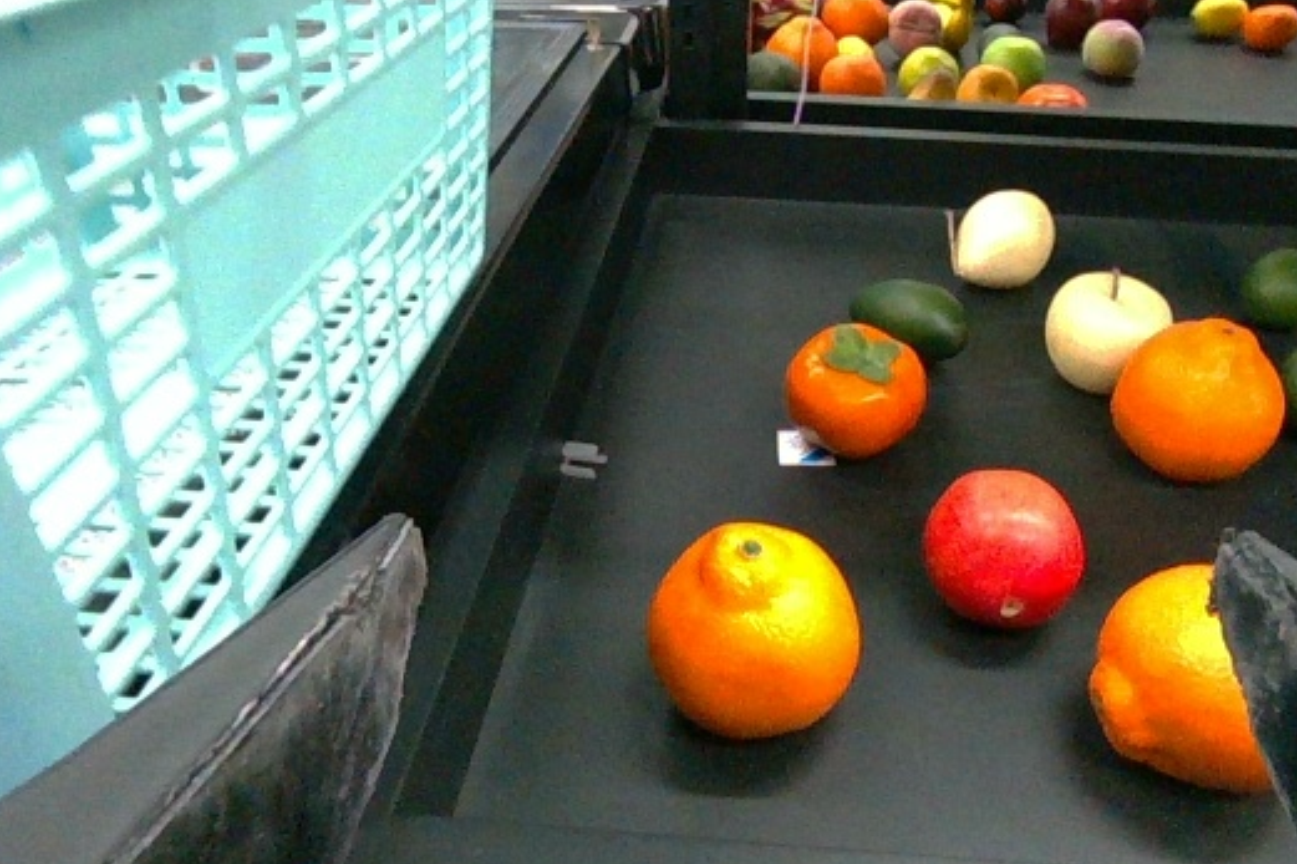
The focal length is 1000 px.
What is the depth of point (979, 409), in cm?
70.9
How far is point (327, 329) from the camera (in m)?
0.343
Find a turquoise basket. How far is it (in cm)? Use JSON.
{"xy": [182, 237], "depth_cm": 23.8}
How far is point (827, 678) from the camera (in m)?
0.451
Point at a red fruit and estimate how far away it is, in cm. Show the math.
Pixel: (1004, 544)
Edge pixels: (922, 549), (1086, 549)
Apparent size = 1086 − 922 = 164 px
Real size ≈ 8.5 cm
Depth = focal length × real size / apparent size = 1000 × 8.5 / 164 = 51.8 cm
